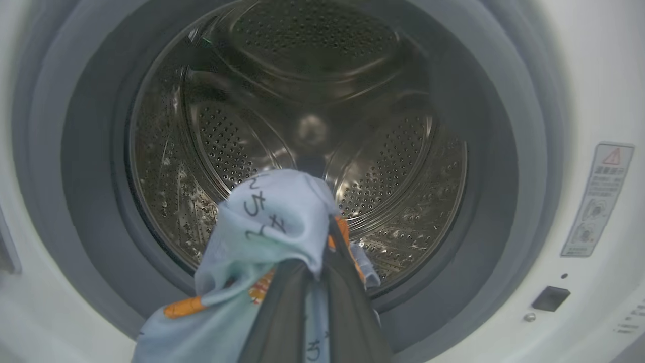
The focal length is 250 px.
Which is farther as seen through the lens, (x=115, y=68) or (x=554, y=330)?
(x=554, y=330)

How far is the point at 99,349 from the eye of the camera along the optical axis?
17.9cm

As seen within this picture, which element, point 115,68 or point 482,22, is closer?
point 482,22

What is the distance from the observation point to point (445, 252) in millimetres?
211

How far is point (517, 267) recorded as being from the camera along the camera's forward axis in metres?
0.16

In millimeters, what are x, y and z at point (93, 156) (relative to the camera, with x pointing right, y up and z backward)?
(-158, 13, -163)

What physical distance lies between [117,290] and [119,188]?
0.268ft

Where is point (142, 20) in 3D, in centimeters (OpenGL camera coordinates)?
(-9.0, 7.8, -11.9)

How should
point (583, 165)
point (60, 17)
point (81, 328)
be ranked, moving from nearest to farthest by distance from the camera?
point (60, 17), point (583, 165), point (81, 328)

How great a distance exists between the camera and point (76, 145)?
0.14 m

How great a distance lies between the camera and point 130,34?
0.398 feet

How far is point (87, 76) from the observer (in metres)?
0.12

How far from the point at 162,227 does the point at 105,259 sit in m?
0.08

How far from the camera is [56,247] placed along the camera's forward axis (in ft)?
0.48

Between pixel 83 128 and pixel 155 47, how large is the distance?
6.6cm

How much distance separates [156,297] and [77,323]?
54 millimetres

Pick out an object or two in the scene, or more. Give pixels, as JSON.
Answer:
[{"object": "clothes", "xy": [272, 216]}]

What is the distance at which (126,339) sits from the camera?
0.585 ft
